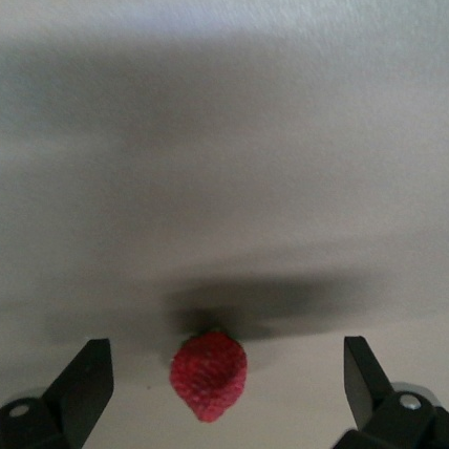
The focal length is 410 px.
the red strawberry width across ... 30 mm
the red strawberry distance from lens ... 162 mm
